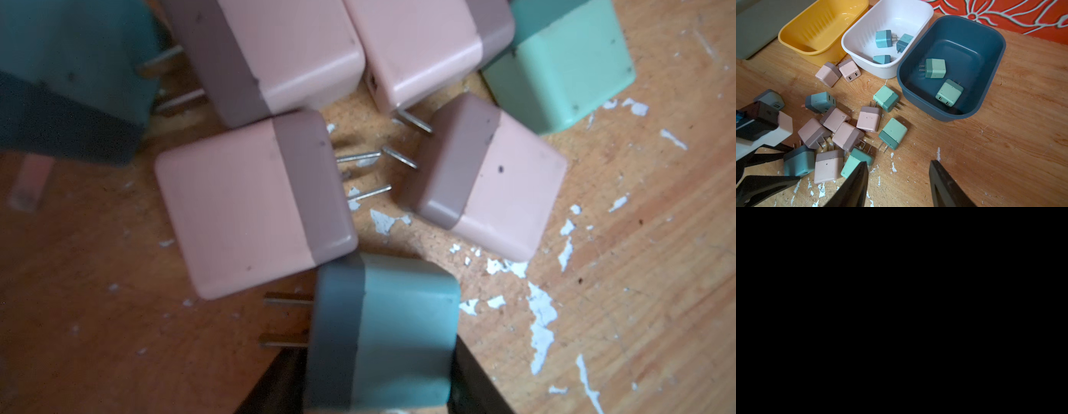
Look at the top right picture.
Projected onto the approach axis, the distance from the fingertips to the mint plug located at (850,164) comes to 3 inches.
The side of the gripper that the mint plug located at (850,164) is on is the left.
